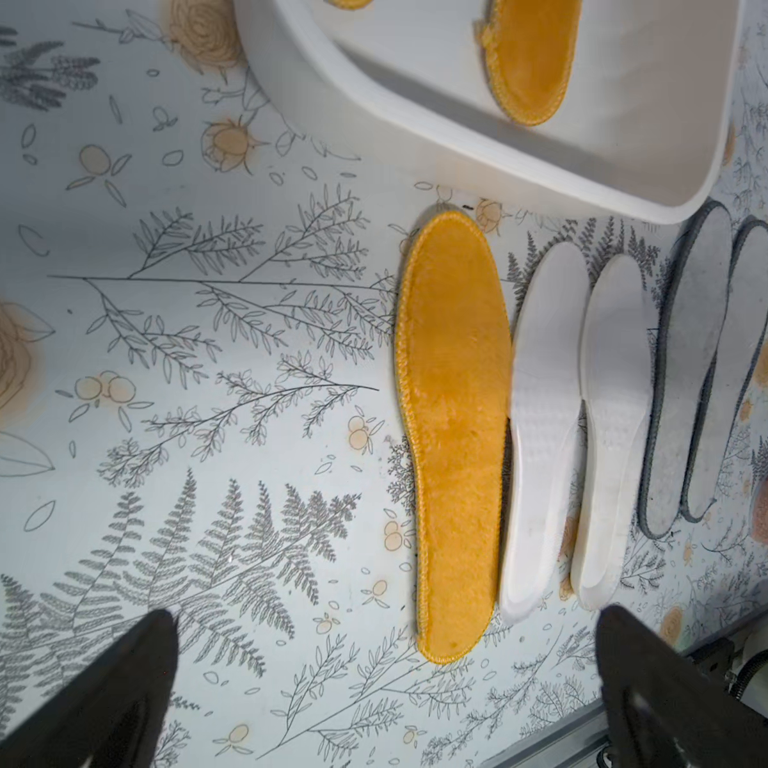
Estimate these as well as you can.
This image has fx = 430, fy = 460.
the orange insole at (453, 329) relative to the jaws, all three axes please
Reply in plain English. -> To bring the fingertips to the orange insole at (453, 329), the gripper must move 0.04 m to the right, 0.01 m up and 0.16 m forward.
